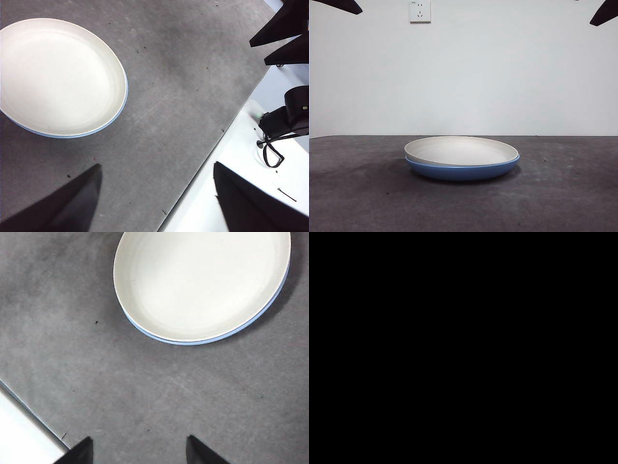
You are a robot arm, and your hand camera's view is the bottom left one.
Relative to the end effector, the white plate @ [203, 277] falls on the right.
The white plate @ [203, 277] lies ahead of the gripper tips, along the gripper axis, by 26.5 cm.
